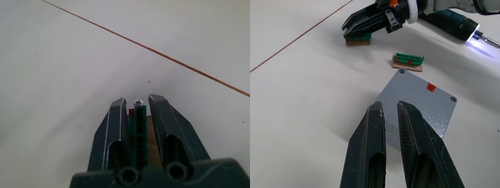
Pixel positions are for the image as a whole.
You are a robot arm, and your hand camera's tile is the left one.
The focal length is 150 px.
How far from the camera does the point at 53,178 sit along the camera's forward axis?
0.320ft

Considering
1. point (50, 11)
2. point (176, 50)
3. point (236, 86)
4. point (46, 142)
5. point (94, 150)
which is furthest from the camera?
point (50, 11)

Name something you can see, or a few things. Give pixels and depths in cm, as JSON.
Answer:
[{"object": "green block", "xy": [137, 129], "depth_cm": 9.5}]

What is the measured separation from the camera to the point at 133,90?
0.450ft

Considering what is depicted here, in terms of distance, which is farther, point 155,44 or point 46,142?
point 155,44

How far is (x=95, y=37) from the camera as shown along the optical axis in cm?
18.5

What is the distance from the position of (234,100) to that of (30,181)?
0.543 ft

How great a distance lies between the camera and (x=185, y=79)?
14.3 cm

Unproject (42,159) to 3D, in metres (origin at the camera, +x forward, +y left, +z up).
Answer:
(0.104, 0.057, -0.046)

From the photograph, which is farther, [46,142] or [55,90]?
[55,90]

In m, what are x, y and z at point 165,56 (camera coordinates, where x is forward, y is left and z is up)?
(0.162, -0.042, 0.038)

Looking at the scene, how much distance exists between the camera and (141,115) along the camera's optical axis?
0.099 m

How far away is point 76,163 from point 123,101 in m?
0.053

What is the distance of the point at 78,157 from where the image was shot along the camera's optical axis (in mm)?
105

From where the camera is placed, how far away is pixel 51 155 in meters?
0.106

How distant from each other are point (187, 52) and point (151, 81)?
6.0cm

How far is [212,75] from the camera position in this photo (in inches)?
5.74

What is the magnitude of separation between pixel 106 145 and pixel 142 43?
14.1 centimetres
